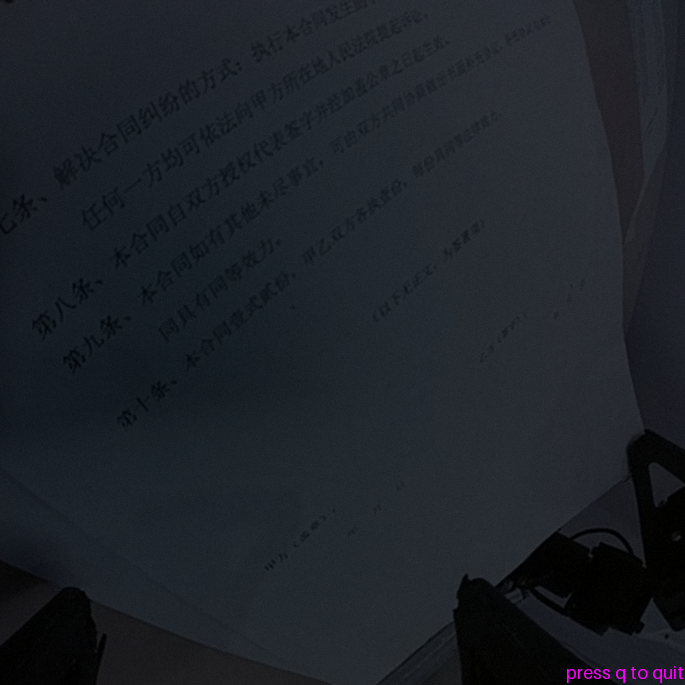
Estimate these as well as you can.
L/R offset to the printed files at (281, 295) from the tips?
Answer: right 0.2 cm
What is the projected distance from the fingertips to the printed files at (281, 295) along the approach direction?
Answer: about 4.4 cm
